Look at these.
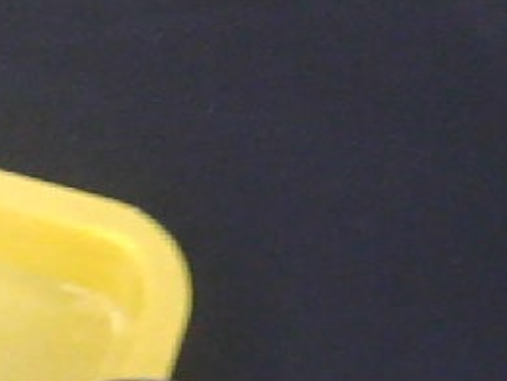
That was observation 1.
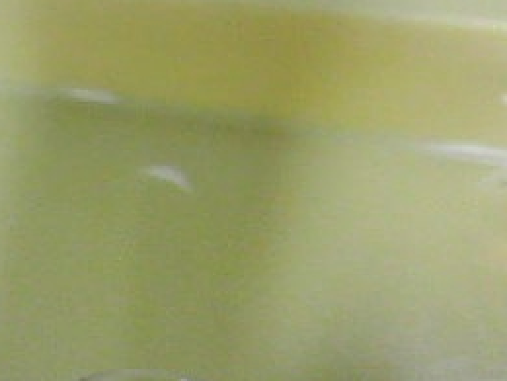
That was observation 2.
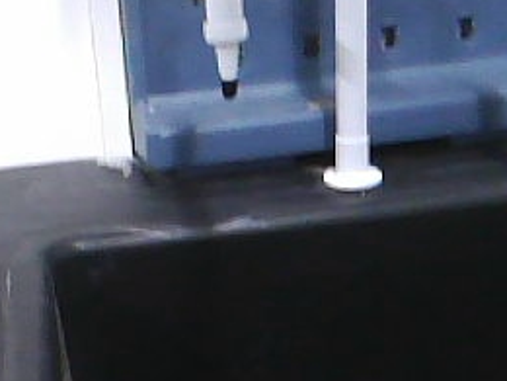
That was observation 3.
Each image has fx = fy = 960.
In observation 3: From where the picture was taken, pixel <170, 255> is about 69.9 cm away.
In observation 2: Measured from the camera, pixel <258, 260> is 17.1 cm away.
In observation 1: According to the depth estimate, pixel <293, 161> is 38.0 cm from the camera.
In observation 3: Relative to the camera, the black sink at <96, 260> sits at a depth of 68.6 cm.
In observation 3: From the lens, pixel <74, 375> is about 70.5 cm away.
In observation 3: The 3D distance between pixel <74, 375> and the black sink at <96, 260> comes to 9.3 cm.
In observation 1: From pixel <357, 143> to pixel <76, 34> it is 12.9 cm.
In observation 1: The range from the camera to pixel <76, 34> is 41.2 cm.
